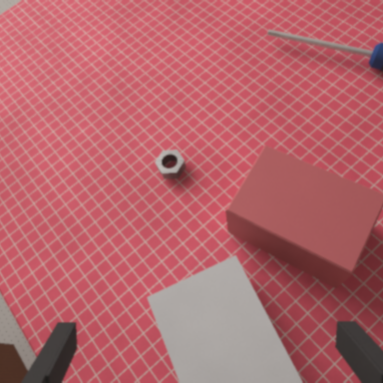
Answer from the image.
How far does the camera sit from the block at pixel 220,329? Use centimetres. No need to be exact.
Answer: Estimated at 20 centimetres.
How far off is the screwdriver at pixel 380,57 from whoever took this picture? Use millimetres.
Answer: Looks like 286 millimetres.
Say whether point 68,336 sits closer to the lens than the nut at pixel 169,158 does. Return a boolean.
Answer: true
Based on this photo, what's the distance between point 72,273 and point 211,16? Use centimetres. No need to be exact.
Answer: Roughly 26 centimetres in a straight line.
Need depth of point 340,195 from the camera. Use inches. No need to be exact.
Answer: I'd say 9 inches.
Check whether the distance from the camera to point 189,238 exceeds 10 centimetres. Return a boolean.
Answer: true
